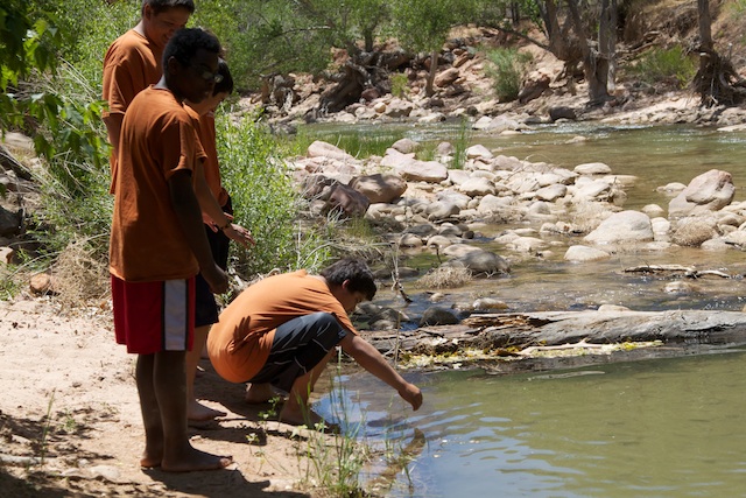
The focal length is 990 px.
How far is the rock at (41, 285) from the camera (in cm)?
605.1
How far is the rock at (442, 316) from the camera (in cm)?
647.7
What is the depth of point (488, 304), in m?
7.207
